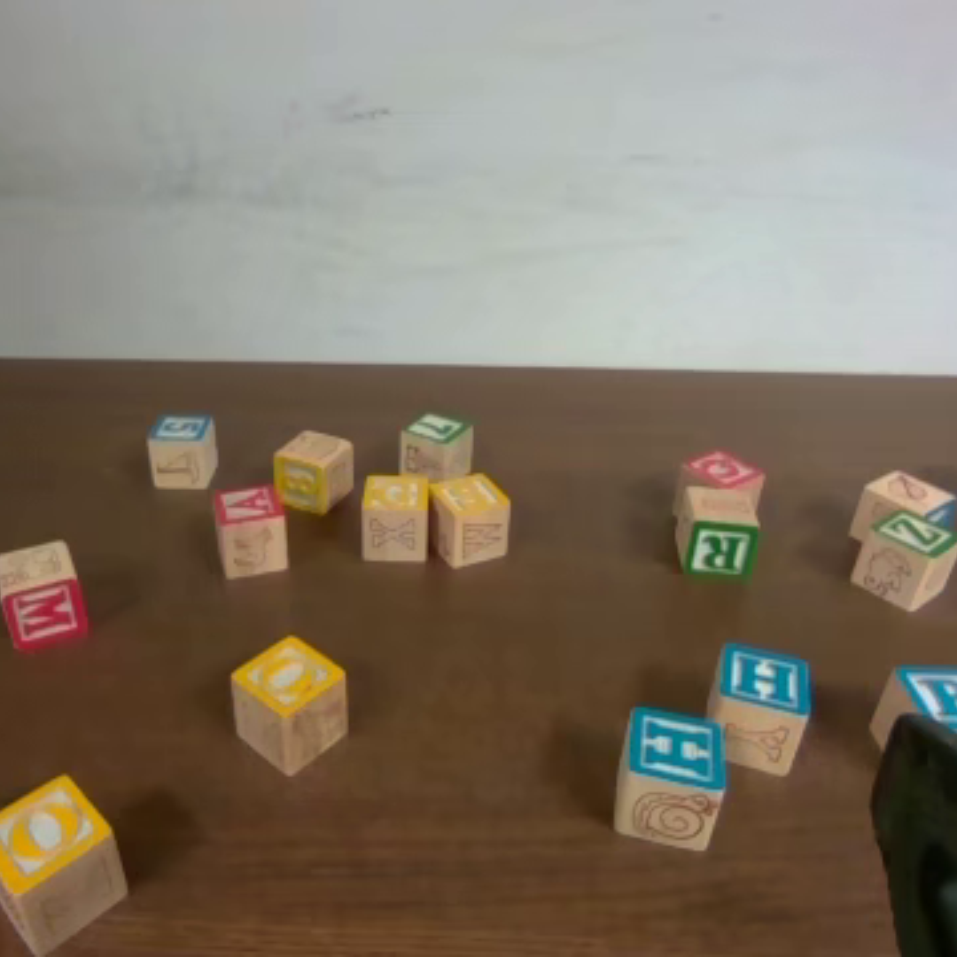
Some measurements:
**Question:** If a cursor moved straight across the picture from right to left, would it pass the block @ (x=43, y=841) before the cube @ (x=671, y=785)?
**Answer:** no

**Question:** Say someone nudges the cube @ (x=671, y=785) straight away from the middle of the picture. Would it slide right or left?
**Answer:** right

